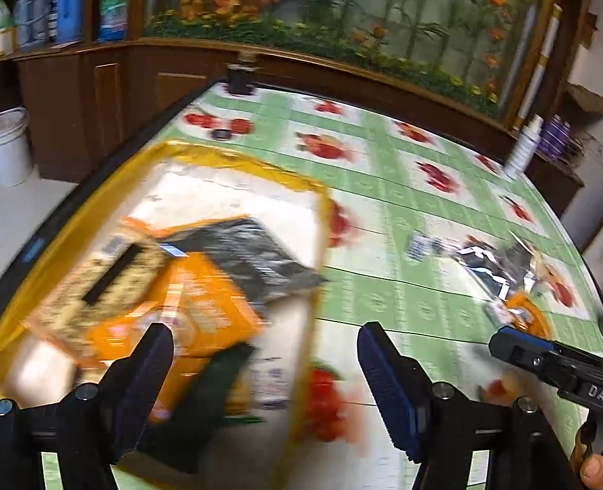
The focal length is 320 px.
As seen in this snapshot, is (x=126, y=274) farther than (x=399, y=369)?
Yes

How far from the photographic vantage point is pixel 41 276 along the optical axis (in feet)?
0.518

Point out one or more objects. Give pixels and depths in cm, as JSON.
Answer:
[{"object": "tan cracker packet", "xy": [100, 286], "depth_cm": 16.8}, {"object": "yellow tray", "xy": [303, 193], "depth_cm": 32.8}, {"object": "white bucket", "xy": [7, 147], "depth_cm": 106.9}, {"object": "green-and-white cloth", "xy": [409, 224], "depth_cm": 37.3}, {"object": "orange packet", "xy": [198, 312], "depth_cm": 16.2}, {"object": "silver-black packet", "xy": [254, 250], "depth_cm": 20.3}]

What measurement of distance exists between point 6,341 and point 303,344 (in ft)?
0.648

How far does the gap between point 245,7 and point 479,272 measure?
50.18 inches

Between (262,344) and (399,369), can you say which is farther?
(262,344)

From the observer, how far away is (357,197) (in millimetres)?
388

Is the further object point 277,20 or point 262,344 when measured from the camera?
point 277,20

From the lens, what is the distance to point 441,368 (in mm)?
235

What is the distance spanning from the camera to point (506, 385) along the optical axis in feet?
0.765

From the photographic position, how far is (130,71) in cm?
111.7

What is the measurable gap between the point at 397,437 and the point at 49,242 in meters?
0.297

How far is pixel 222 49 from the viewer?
1.088 m

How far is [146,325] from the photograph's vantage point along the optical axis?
0.508 feet

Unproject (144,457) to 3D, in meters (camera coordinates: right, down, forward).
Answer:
(-0.075, 0.108, 0.119)

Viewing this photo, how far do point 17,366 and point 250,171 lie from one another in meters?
0.280

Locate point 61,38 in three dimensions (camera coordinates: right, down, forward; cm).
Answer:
(-108.2, -98.1, 92.2)

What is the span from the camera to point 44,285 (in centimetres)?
16.0
